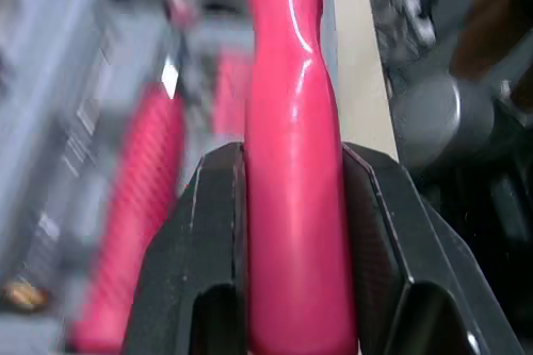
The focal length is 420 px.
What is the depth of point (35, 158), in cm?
16.9
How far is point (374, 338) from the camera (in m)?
0.063
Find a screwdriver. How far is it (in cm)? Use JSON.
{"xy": [302, 307], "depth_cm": 6.8}
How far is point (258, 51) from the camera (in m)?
0.093
